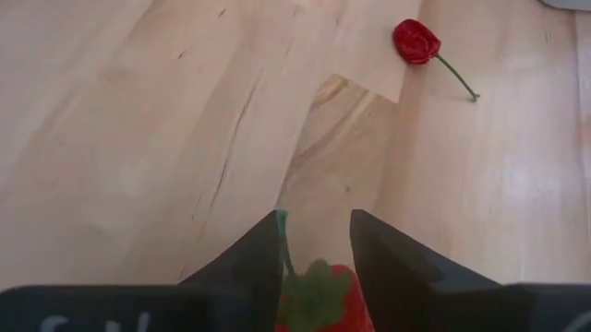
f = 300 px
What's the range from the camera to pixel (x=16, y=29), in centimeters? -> 12.9 centimeters
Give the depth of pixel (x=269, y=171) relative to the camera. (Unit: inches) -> 5.4 inches
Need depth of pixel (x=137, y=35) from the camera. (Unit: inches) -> 5.6 inches
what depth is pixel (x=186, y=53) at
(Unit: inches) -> 5.7 inches
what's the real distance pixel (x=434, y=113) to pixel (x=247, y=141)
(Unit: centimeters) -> 11.2 centimeters
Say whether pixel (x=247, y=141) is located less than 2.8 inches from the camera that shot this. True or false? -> false
